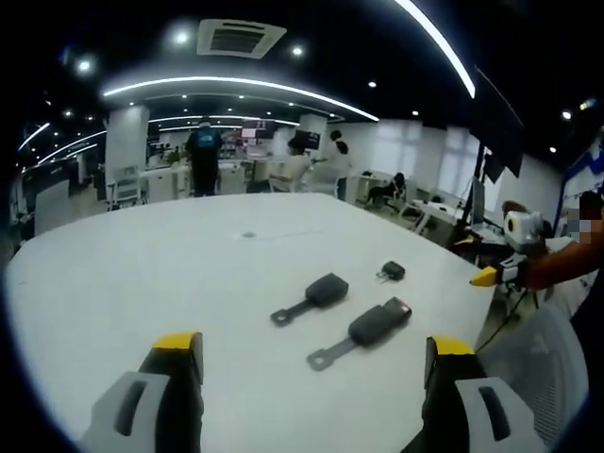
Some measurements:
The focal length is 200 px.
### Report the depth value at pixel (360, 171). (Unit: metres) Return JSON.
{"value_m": 5.816}

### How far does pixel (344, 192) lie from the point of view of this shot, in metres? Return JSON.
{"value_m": 4.082}

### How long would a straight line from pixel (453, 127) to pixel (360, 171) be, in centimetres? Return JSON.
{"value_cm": 318.5}

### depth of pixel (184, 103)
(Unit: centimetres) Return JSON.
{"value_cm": 342.4}

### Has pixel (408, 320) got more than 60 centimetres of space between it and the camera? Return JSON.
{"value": false}

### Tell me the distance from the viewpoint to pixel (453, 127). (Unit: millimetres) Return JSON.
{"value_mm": 3273}

